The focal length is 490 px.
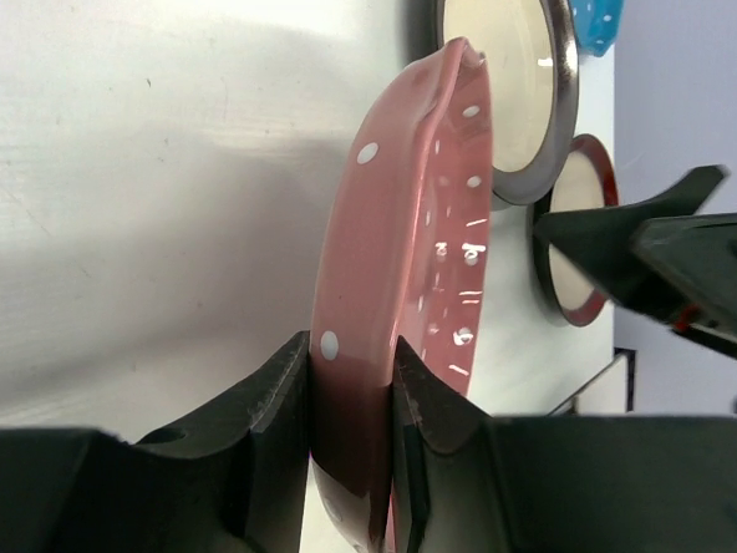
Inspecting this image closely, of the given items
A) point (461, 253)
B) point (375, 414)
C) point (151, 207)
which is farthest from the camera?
point (461, 253)

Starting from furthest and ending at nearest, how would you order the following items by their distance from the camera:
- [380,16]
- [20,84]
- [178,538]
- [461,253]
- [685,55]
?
[685,55], [380,16], [461,253], [20,84], [178,538]

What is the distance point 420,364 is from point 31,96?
6.74 inches

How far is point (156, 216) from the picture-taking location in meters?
0.21

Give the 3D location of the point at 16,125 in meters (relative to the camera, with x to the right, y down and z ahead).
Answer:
(-0.126, -0.054, 0.174)

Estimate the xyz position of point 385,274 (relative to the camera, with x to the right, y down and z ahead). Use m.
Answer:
(0.004, 0.000, 0.111)

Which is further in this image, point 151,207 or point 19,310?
point 151,207

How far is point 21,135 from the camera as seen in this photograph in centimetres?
17.5

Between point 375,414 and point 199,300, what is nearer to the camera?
point 375,414

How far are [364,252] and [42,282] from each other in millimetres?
138

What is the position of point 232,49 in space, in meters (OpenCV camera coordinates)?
(-0.065, -0.108, 0.233)

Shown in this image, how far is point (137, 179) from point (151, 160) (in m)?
0.01

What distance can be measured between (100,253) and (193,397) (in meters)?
0.08

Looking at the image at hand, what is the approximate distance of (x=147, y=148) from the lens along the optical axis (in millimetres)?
207

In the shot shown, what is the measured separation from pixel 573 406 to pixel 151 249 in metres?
0.52

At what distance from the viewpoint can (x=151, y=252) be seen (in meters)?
0.21

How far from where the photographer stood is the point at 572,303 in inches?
20.69

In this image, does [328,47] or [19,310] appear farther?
[328,47]

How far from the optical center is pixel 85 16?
18.8 cm

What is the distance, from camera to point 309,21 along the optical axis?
26.5cm

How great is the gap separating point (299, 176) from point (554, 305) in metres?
0.33

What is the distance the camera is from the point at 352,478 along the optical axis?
0.367 feet

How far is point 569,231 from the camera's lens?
28.0 cm
